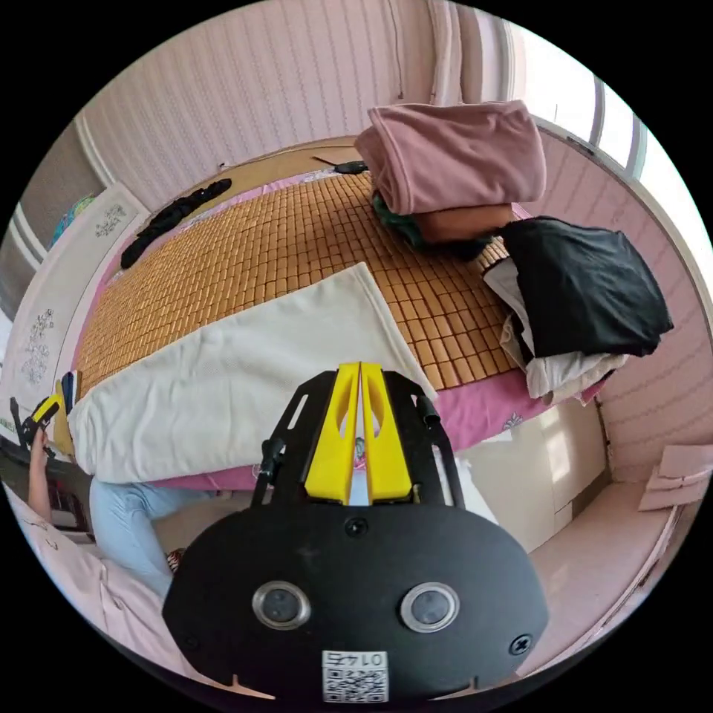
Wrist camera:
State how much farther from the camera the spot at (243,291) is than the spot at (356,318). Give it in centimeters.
8.9 centimeters
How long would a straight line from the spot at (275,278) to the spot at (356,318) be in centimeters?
23.0 centimeters
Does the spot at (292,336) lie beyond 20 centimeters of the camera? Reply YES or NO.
YES
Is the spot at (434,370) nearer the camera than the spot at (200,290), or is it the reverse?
the spot at (434,370)
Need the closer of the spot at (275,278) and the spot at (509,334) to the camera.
the spot at (509,334)
